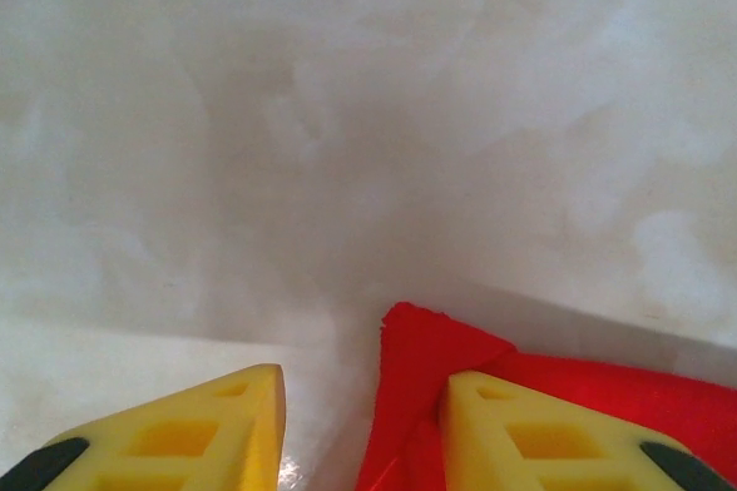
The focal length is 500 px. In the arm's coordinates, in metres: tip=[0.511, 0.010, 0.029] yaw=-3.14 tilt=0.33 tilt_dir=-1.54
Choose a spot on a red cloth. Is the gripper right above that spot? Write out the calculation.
Red cloth: at (721, 421)
Spot straight below the gripper: (362, 367)
Gap right in the image ≈ 0.071 m
Gap up in the image ≈ -0.007 m
Image right, in the arm's axes = (cos(yaw), sin(yaw)) = (cos(-3.14), sin(-3.14)) = (-1.000, -0.002)
Image up, in the arm's axes = (-sin(yaw), cos(yaw)) = (0.002, -1.000)
Move = gap right * image right + gap up * image up = 0.071 * (-1.000, -0.002) + (-0.007) * (0.002, -1.000) = (-0.071, 0.007) m
Target = tip + move = (0.511, 0.010) + (-0.071, 0.007) = (0.440, 0.017) m
Length of the move = sqrt((-0.071)^2 + 0.007^2) = 0.071 m
Lined up (within 0.02 m)? 0.071 >= 0.02, so no
